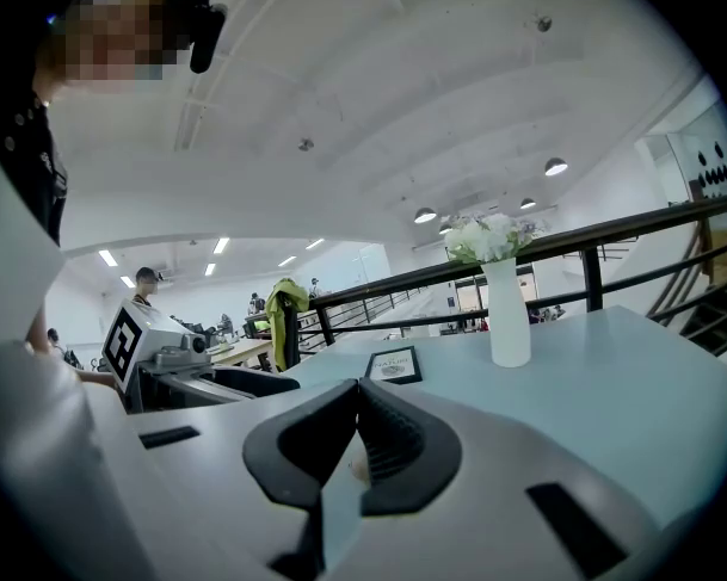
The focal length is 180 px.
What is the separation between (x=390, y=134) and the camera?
2613mm

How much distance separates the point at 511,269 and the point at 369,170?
3.952 metres

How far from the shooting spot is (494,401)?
0.254m

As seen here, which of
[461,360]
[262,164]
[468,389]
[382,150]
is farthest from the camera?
[382,150]

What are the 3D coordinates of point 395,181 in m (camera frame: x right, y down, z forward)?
(0.749, -2.509, 3.769)

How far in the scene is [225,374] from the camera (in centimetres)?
16.5

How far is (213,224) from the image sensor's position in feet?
6.232

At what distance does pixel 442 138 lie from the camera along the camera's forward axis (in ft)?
8.999

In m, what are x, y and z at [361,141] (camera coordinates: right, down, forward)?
(-0.036, -2.648, 2.663)

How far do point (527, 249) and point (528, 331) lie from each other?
0.378 metres

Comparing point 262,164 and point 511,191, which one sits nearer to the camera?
point 262,164

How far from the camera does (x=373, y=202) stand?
4.301 metres

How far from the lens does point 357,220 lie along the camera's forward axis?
4.099m

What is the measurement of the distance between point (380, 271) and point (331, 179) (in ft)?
9.360

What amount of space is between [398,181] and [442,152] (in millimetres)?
1175

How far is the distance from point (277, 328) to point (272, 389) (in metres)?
0.966

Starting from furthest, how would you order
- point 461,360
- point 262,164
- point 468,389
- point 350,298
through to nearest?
point 262,164, point 350,298, point 461,360, point 468,389

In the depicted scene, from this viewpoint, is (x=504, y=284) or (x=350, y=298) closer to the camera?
(x=504, y=284)

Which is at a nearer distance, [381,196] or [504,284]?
[504,284]

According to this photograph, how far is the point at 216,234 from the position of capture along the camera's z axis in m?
1.979

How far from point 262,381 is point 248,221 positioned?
9.467 ft

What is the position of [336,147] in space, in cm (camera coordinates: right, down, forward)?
(-46.8, -248.0, 261.9)

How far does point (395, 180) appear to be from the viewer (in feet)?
12.266
